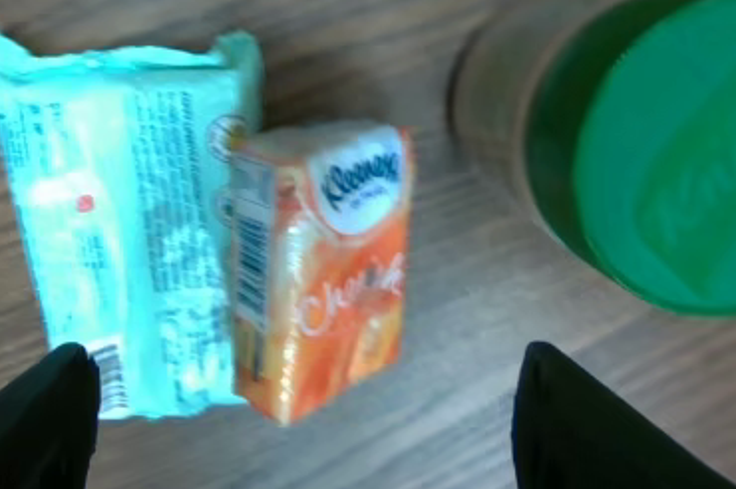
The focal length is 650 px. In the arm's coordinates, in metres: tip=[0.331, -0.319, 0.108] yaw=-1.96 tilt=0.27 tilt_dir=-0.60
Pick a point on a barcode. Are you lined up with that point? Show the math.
Barcode: pixel (251, 229)
Going straight down, the gripper lands at: (278, 239)
Offset right in the picture ≈ -0.007 m
Offset up in the picture ≈ 0.000 m
Picture right, in the arm's axes = (cos(yaw), sin(yaw)) = (cos(-1.96), sin(-1.96)) = (-0.379, -0.925)
Picture up, in the arm's axes = (-sin(yaw), cos(yaw)) = (0.925, -0.379)
Move = offset right * picture right + offset up * picture up = -0.007 * (-0.379, -0.925) + 0.000 * (0.925, -0.379) = (0.003, 0.006) m
New position = tip + move = (0.331, -0.319) + (0.003, 0.006) = (0.334, -0.313) m
Distance to move = sqrt(0.003^2 + 0.006^2) = 0.007 m
Lined up (within 0.02 m)? 0.007 < 0.02, so yes
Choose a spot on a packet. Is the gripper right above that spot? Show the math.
Packet: pixel (120, 122)
Going straight down, the gripper lands at: (278, 239)
Offset right in the picture ≈ -0.042 m
Offset up in the picture ≈ 0.026 m
Picture right, in the arm's axes = (cos(yaw), sin(yaw)) = (cos(-1.96), sin(-1.96)) = (-0.379, -0.925)
Picture up, in the arm's axes = (-sin(yaw), cos(yaw)) = (0.925, -0.379)
Move = offset right * picture right + offset up * picture up = -0.042 * (-0.379, -0.925) + 0.026 * (0.925, -0.379) = (0.040, 0.029) m
New position = tip + move = (0.331, -0.319) + (0.040, 0.029) = (0.371, -0.290) m
Distance to move = sqrt(0.040^2 + 0.029^2) = 0.049 m
Lined up (within 0.02 m)? 0.049 >= 0.02, so no
